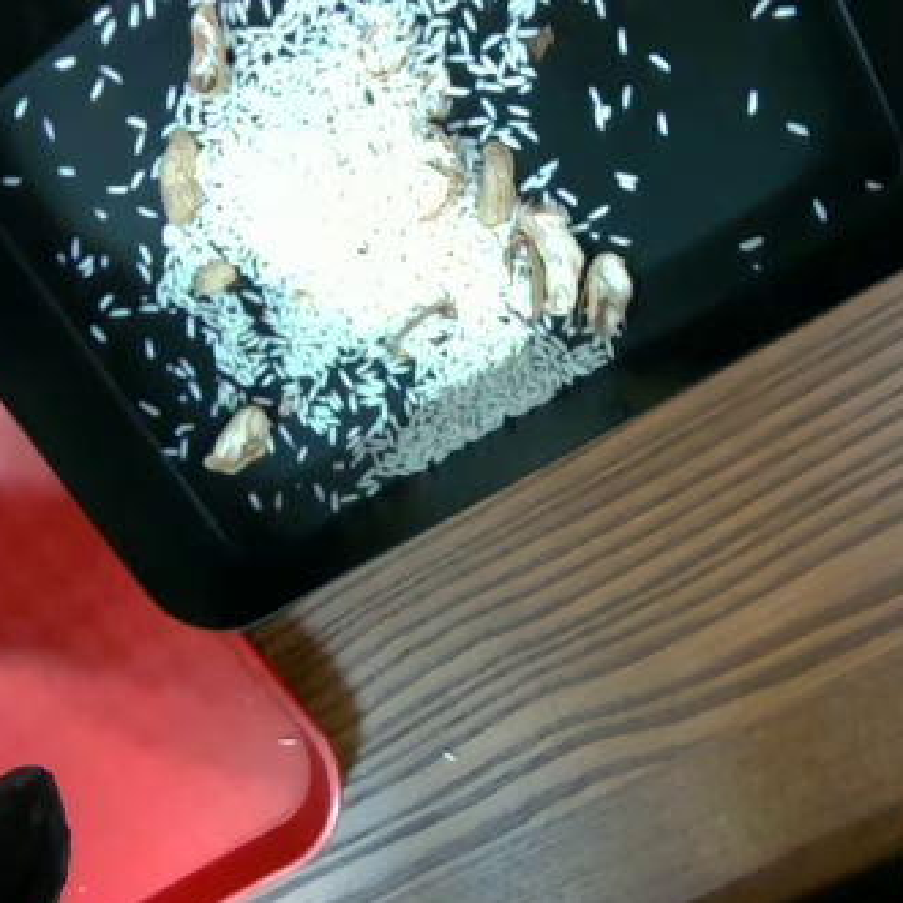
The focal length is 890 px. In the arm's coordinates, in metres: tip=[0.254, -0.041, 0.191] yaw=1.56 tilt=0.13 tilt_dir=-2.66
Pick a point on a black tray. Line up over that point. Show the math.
Black tray: at (868, 69)
Spot straight below the gripper: (529, 405)
Gap right in the picture ≈ 0.093 m
Gap up in the picture ≈ 0.098 m
Picture right, in the arm's axes = (cos(yaw), sin(yaw)) = (cos(1.56), sin(1.56)) = (0.011, 1.000)
Picture up, in the arm's axes = (-sin(yaw), cos(yaw)) = (-1.000, 0.011)
Move = gap right · picture right + gap up · picture up = 0.093 · (0.011, 1.000) + 0.098 · (-1.000, 0.011) = (-0.097, 0.094) m
New position = tip + move = (0.254, -0.041) + (-0.097, 0.094) = (0.157, 0.053) m
Length of the move = √((-0.097)² + 0.094²) = 0.135 m
Lined up to begin with (within 0.02 m)? 0.135 ≥ 0.02, so no
